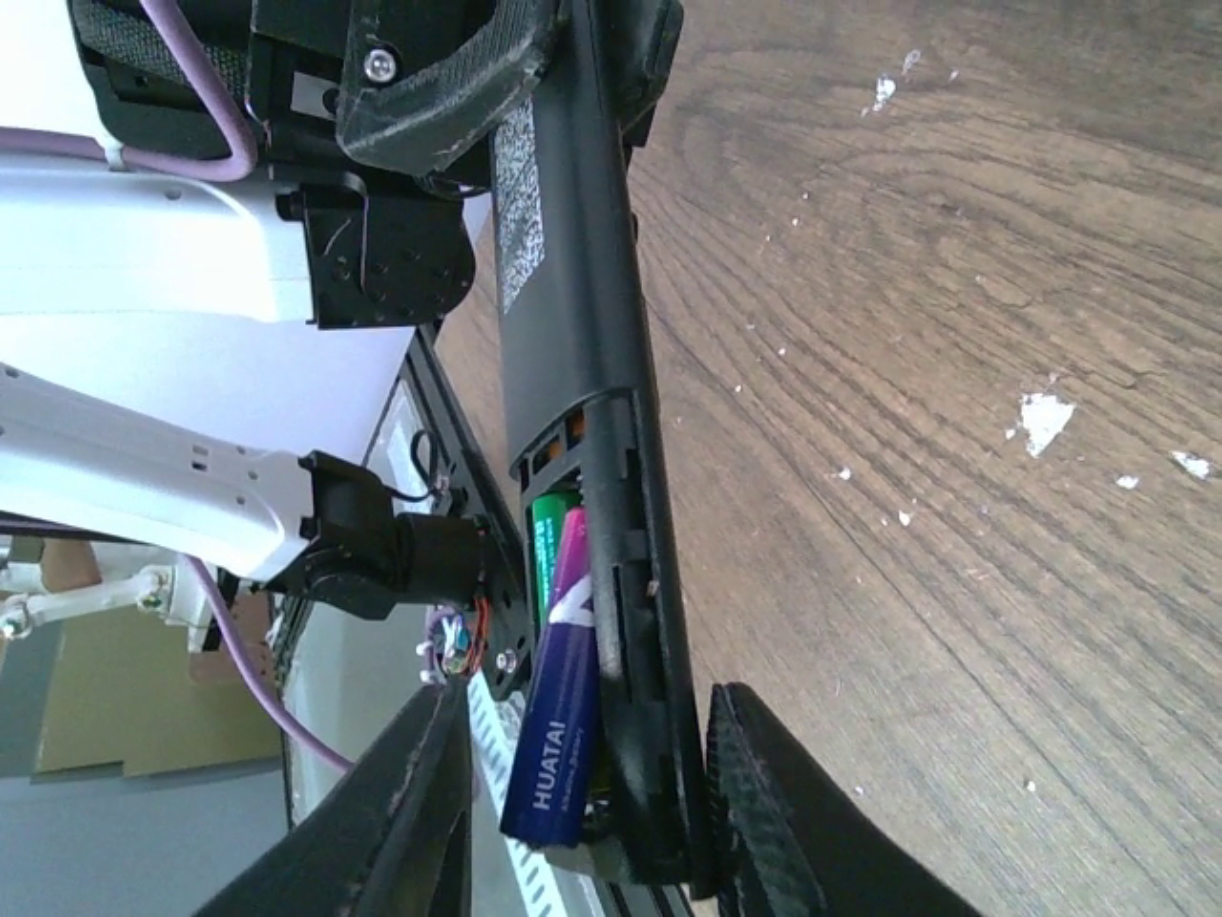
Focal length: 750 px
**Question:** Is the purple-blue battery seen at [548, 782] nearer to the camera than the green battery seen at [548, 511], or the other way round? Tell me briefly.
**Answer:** The purple-blue battery, it seems.

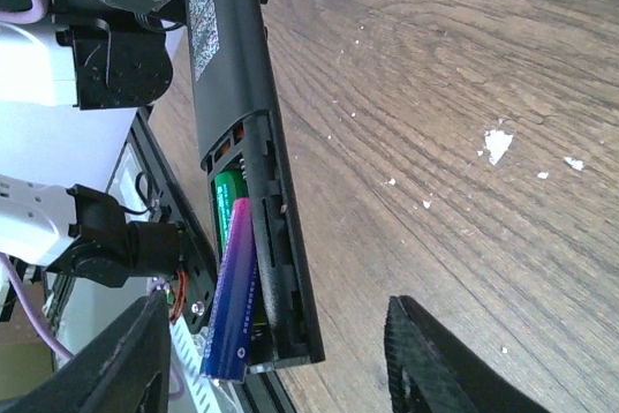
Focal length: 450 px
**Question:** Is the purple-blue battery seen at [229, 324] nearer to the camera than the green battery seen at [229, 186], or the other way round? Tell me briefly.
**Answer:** The purple-blue battery, it seems.

